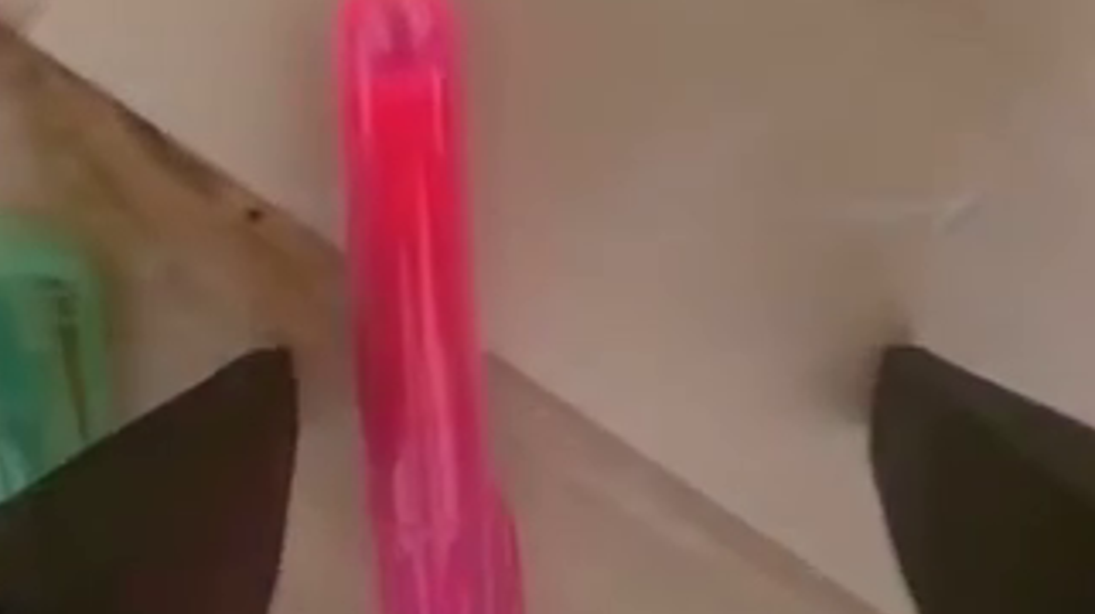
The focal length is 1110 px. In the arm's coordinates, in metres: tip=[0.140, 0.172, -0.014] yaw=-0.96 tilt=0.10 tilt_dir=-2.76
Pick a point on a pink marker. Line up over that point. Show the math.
Pink marker: pixel (445, 530)
Spot straight below the gripper: (589, 395)
Error right in the image ≈ -0.014 m
Error up in the image ≈ -0.008 m
Image right, in the arm's axes = (cos(yaw), sin(yaw)) = (cos(-0.96), sin(-0.96)) = (0.574, -0.819)
Image up, in the arm's axes = (-sin(yaw), cos(yaw)) = (0.819, 0.574)
Move = error right × image right + error up × image up = -0.014 × (0.574, -0.819) + (-0.008) × (0.819, 0.574) = (-0.015, 0.007) m
New position = tip + move = (0.140, 0.172) + (-0.015, 0.007) = (0.125, 0.179) m
Distance to move = √((-0.015)² + 0.007²) = 0.017 m
Lined up to begin with (within 0.02 m)? 0.017 < 0.02, so yes
